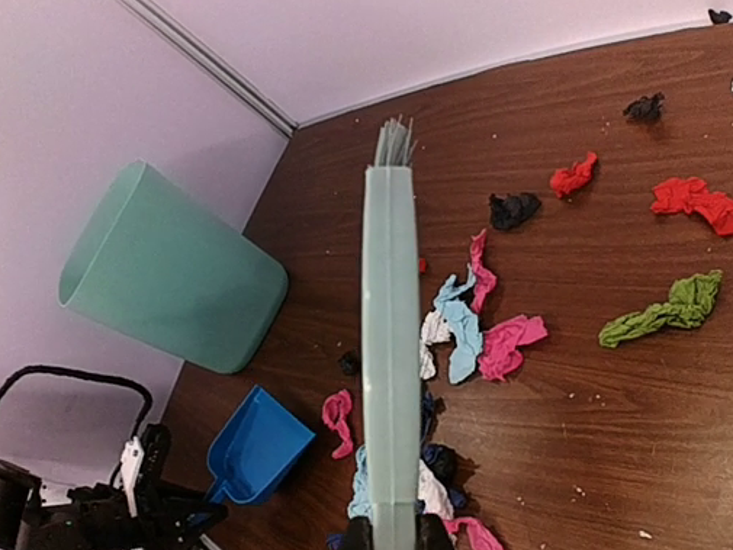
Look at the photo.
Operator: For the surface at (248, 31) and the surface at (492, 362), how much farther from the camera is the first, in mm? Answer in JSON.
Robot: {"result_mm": 378}
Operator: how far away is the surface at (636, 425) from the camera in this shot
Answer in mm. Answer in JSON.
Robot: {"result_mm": 308}
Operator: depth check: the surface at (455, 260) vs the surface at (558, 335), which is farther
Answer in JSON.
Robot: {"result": "surface at (455, 260)"}
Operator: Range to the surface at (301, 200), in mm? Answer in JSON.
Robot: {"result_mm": 791}
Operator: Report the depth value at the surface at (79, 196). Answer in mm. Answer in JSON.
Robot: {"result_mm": 719}
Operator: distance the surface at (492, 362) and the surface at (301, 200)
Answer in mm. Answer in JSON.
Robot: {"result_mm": 484}
